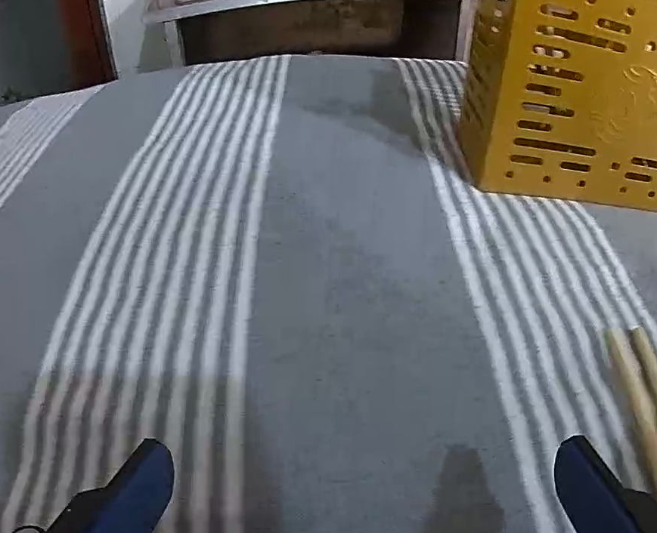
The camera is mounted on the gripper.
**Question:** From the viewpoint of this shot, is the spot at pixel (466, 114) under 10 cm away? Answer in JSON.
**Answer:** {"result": false}

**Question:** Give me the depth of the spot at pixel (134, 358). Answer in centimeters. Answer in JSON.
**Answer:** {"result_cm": 16.5}

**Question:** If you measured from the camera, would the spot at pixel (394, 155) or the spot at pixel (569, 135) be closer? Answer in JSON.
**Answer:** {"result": "spot at pixel (569, 135)"}

